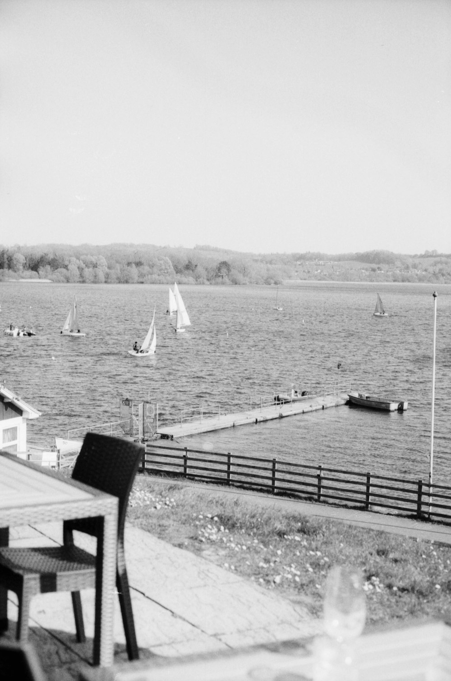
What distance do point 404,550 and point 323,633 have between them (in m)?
5.75

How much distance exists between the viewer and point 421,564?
18.9 feet

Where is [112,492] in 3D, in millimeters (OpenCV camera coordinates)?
(-357, 480, 2312)

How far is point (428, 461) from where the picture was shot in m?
27.6

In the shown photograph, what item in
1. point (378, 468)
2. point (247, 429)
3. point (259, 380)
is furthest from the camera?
point (259, 380)

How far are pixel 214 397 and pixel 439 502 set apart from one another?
1918cm

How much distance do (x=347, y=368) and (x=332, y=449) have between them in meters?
25.1

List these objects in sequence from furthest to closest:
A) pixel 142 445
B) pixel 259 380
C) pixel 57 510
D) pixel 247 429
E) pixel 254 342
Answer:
pixel 254 342 > pixel 259 380 > pixel 247 429 > pixel 142 445 > pixel 57 510

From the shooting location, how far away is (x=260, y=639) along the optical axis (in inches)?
107

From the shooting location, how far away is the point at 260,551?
4543 mm

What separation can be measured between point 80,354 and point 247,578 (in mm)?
54201

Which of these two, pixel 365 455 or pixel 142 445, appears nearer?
pixel 142 445

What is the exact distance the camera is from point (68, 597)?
9.58 feet

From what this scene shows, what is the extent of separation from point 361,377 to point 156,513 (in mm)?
45835

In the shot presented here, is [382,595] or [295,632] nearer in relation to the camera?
[295,632]

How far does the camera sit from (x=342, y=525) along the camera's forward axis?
833 centimetres

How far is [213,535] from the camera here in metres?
4.59

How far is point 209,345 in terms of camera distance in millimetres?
63812

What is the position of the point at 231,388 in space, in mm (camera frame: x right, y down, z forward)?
(325, 2746, 42281)

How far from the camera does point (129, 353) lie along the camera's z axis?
57625 mm

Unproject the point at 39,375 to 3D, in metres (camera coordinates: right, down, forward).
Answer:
(-12.11, 2.30, 47.56)

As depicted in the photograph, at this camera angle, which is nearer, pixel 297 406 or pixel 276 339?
pixel 297 406

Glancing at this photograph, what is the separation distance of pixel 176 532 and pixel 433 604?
61.7 inches
